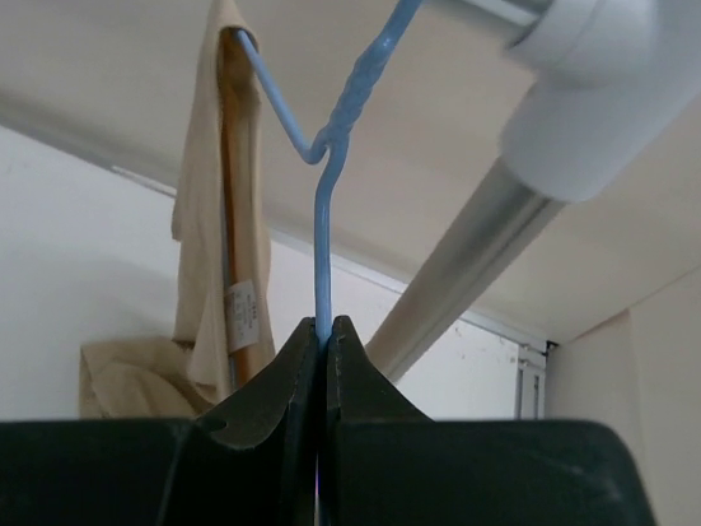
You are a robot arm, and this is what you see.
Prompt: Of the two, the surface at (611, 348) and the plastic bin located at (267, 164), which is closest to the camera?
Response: I don't see a plastic bin.

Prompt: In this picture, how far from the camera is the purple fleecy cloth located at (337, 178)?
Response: No purple fleecy cloth in view, so I can't say.

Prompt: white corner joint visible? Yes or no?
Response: Yes

